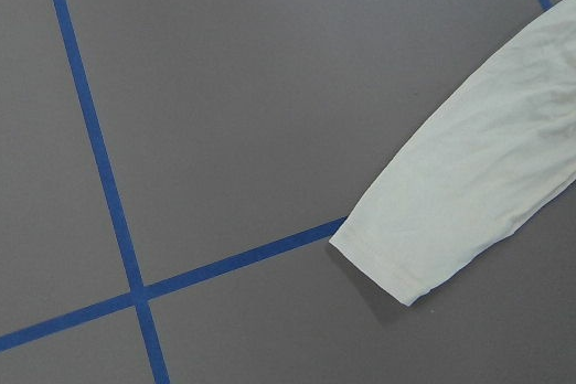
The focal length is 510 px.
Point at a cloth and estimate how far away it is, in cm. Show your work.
Position in the image: (524, 127)
Edge pixels: (455, 92), (553, 196)
Span in the image = √((553 - 455)² + (196 - 92)²) = 143 px
Physical span ≈ 11.1 cm
Depth = focal length · physical span / span in the image = 510 · 11.1 / 143 = 39.6 cm
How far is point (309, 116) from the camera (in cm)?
41.2
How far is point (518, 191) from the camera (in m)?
0.40
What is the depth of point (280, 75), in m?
0.42
